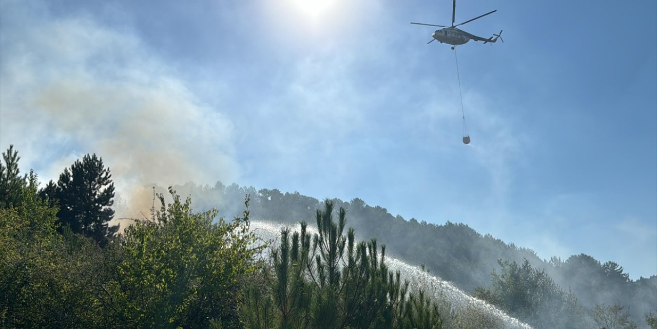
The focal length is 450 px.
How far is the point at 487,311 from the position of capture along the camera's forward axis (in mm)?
42156

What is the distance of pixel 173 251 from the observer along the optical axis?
51.5 feet

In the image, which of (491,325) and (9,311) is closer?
(9,311)

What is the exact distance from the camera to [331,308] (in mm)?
11977

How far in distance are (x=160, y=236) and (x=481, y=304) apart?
38683mm

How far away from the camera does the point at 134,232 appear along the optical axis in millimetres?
16531

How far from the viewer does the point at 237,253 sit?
1700 centimetres

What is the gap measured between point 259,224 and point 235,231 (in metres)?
46.7

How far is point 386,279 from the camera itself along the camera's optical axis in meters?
14.5

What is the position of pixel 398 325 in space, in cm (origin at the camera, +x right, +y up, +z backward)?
(215, -493, -1387)

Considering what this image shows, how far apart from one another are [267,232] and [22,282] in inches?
1223

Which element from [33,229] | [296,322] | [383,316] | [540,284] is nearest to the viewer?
[296,322]

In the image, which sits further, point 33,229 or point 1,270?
point 33,229

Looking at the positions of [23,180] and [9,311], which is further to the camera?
[23,180]

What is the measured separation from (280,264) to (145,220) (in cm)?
1004

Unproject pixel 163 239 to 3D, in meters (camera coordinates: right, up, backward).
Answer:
(-5.96, -2.73, -16.36)

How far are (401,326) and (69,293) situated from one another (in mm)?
11199

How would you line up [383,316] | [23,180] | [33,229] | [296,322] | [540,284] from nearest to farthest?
[296,322]
[383,316]
[33,229]
[23,180]
[540,284]

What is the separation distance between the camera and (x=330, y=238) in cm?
1443

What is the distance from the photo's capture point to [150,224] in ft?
59.9

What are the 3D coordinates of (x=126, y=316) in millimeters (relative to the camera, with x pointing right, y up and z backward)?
(-6466, -4844, -14414)

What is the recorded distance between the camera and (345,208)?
1556 cm

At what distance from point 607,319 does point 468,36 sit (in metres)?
50.2
